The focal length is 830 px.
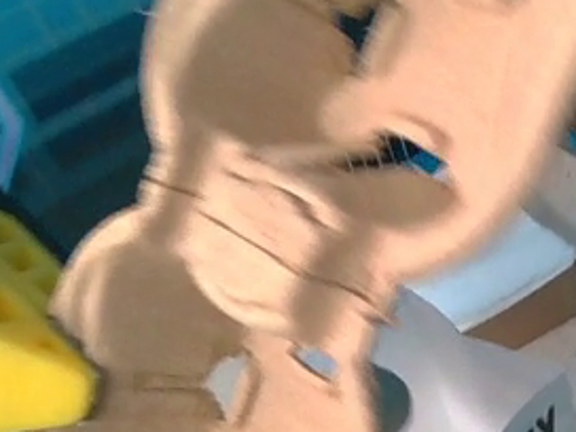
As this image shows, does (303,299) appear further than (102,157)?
No

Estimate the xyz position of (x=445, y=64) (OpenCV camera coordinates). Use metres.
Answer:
(0.039, -0.037, 0.202)

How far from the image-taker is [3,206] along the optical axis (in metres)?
0.25

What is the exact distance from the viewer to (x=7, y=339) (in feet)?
0.67

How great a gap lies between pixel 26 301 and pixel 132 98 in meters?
0.64

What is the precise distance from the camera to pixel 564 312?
709 mm

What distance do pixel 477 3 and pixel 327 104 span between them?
1.81 inches

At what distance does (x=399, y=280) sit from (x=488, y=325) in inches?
21.52

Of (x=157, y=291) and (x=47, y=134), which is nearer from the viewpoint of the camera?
(x=157, y=291)

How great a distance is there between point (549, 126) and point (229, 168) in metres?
0.07

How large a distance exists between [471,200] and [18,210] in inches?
5.80

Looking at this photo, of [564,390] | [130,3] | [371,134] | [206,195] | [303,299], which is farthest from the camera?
[130,3]

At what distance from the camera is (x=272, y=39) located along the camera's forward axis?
20.7 cm

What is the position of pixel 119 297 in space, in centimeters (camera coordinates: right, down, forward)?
(-4.0, 2.0, 21.4)

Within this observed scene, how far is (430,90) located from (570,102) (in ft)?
0.21

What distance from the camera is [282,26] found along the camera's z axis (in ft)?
0.68

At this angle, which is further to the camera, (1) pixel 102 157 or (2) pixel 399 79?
(1) pixel 102 157

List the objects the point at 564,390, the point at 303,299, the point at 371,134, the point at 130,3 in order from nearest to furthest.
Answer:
1. the point at 303,299
2. the point at 371,134
3. the point at 564,390
4. the point at 130,3

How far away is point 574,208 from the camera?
834 millimetres

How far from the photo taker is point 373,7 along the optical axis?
0.23 metres

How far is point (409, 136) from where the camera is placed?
20.5 centimetres

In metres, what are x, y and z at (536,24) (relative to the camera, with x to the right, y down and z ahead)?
(0.047, -0.037, 0.155)

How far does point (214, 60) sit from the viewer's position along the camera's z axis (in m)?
0.20
